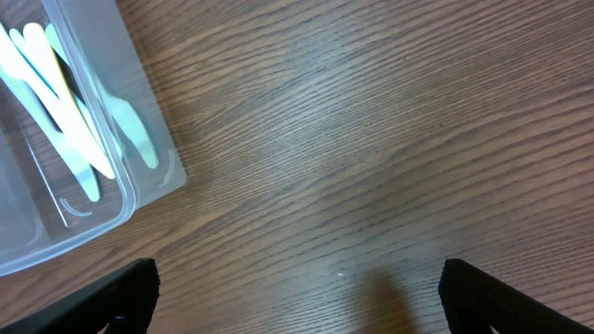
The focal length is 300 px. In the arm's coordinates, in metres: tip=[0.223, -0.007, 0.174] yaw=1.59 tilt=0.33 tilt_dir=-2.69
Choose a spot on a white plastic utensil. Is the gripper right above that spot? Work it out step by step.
White plastic utensil: pixel (118, 107)
Going straight down, the gripper lands at: (324, 178)
Error right in the picture ≈ -0.210 m
Error up in the picture ≈ 0.067 m
Picture right, in the arm's axes = (cos(yaw), sin(yaw)) = (cos(1.59), sin(1.59)) = (-0.019, 1.000)
Picture up, in the arm's axes = (-sin(yaw), cos(yaw)) = (-1.000, -0.019)
Move = error right × picture right + error up × picture up = -0.210 × (-0.019, 1.000) + 0.067 × (-1.000, -0.019) = (-0.063, -0.211) m
Goal = tip + move = (0.223, -0.007) + (-0.063, -0.211) = (0.160, -0.218) m
Distance to move = √((-0.063)² + (-0.211)²) = 0.220 m
Lined up (within 0.02 m)? 0.220 ≥ 0.02, so no
